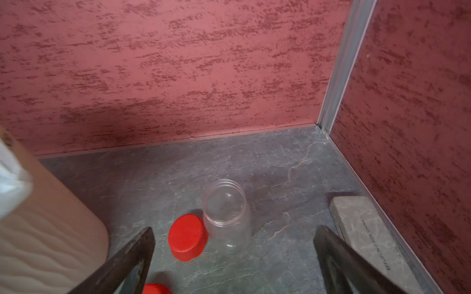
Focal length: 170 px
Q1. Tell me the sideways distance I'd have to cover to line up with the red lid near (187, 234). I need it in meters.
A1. left by 0.084 m

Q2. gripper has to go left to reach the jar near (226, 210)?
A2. yes

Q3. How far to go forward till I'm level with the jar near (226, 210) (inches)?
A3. 4.1 in

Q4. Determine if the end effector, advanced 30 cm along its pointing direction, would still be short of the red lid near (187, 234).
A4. no

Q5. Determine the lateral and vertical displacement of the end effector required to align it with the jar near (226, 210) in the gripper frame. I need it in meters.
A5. left by 0.010 m; down by 0.092 m

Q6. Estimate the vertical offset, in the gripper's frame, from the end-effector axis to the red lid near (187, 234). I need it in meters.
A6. down by 0.181 m

